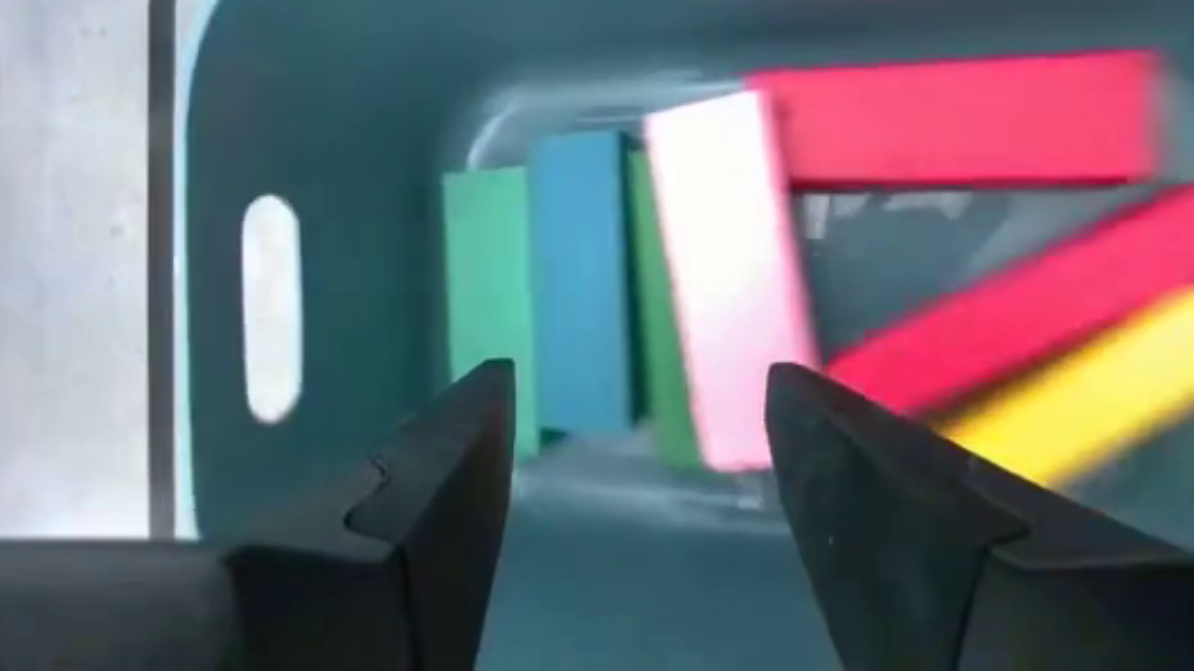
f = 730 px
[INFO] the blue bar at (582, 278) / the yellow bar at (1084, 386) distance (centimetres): 9.9
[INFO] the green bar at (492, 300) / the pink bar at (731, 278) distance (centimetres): 6.6
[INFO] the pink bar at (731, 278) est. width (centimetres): 2.5
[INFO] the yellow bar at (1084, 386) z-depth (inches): 4.9
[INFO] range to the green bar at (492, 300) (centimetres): 18.2
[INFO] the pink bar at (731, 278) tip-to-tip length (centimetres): 7.1
